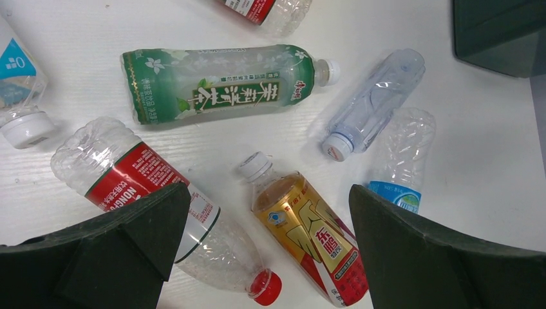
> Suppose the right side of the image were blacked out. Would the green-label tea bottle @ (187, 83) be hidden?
no
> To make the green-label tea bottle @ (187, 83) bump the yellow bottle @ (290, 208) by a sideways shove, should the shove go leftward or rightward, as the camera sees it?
rightward
